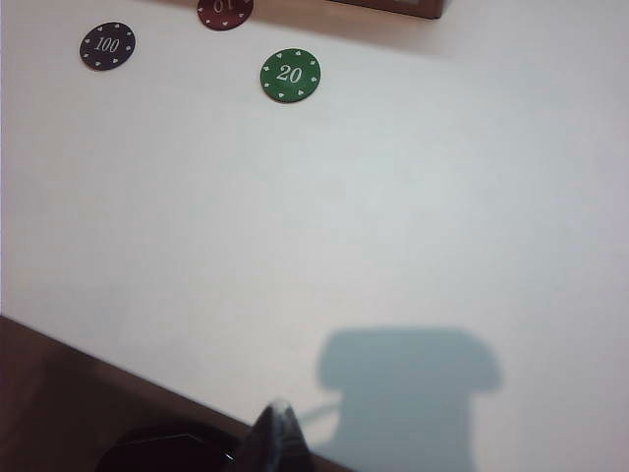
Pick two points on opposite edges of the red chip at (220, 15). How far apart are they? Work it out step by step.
True span ≈ 3.5 cm
Edge pixels: (199, 15), (249, 15)
Apparent span = 249 - 199 = 50 px
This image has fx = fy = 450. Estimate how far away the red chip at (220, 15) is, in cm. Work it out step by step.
Depth = focal length · true span / apparent span = 450 · 3.5 / 50 = 31.5 cm
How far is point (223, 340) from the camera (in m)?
0.24
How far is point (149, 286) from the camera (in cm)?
25.1
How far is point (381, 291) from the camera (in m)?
0.24
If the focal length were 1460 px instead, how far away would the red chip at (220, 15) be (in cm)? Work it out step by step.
Depth = focal length · true span / apparent span = 1460 · 3.5 / 50 = 102.2 cm
